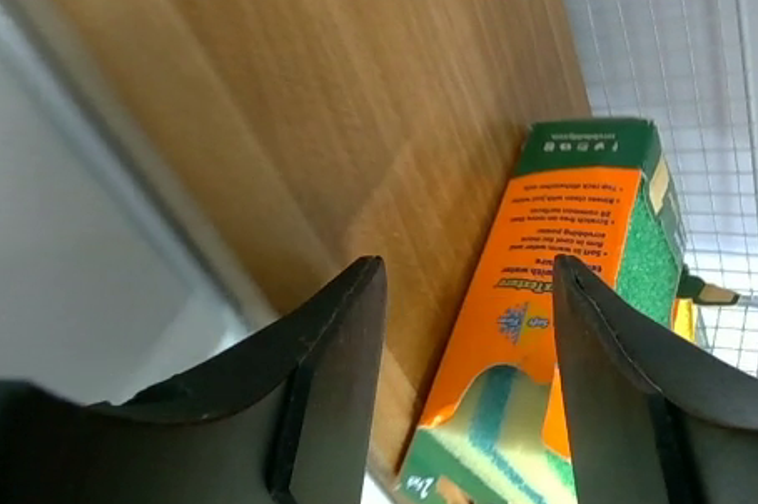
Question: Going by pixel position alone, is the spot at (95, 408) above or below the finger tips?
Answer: below

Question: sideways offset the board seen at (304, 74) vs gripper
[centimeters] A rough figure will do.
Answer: left by 3 centimeters

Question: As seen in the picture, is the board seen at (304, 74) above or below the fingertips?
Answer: above

